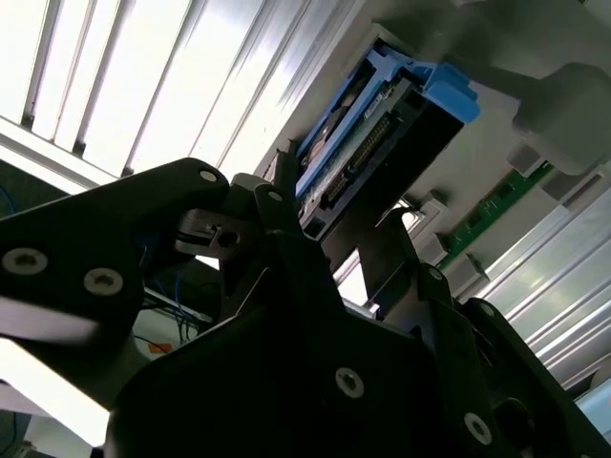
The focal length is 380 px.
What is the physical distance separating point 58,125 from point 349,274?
26.1 cm

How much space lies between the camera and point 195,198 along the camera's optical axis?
3.87 inches

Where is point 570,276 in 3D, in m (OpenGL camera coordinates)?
(0.231, -0.043, -0.325)

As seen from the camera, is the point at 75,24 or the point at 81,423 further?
the point at 75,24

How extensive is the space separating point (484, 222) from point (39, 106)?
336 mm

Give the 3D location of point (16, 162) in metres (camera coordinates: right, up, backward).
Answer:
(-0.228, 0.051, -0.297)

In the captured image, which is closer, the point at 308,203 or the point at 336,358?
the point at 336,358

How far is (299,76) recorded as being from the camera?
0.256m

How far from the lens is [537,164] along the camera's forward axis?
0.248m

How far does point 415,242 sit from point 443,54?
5.36 inches

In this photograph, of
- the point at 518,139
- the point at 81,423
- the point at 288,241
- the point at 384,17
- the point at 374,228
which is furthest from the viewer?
the point at 518,139

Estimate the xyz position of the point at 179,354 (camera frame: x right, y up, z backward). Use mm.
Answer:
(-21, -22, -64)

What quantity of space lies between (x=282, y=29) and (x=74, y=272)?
0.737ft

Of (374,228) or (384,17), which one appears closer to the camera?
(374,228)

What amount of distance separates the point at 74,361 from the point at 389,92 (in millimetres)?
120

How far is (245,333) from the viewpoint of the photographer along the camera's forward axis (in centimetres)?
7.3

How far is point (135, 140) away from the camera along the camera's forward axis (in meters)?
0.285

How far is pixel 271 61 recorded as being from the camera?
0.252 meters

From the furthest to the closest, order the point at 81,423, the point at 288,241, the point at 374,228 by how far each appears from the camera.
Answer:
the point at 374,228, the point at 288,241, the point at 81,423

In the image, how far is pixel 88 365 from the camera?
6.2 centimetres

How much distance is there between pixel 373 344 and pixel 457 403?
19 millimetres

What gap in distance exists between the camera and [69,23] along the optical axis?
0.245 m

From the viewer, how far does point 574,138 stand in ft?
0.413
